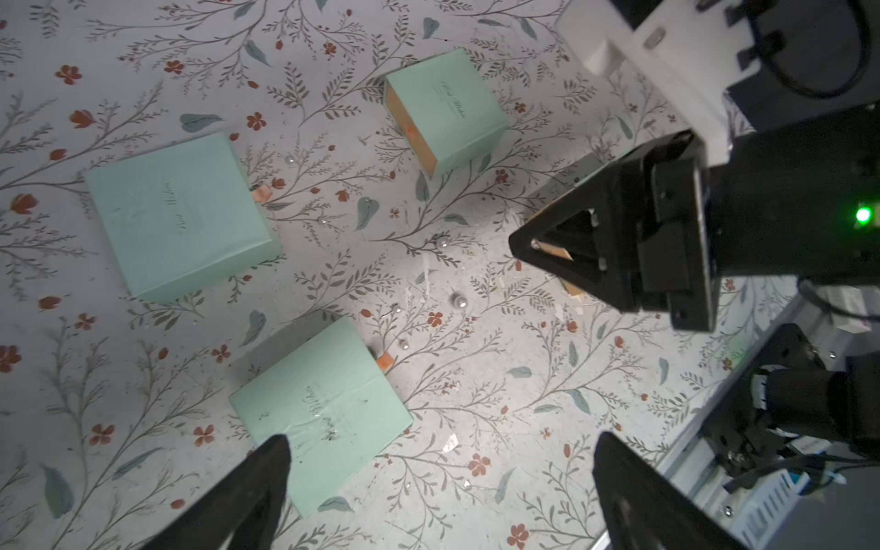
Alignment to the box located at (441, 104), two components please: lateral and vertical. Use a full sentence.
The in-plane displacement between the gripper axis and the box located at (441, 104) amounts to 0.2 cm right and 9.1 cm up.

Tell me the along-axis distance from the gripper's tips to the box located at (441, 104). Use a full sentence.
Looking down the gripper's axis, the fingertips are behind the box located at (441, 104) by 26.6 cm.

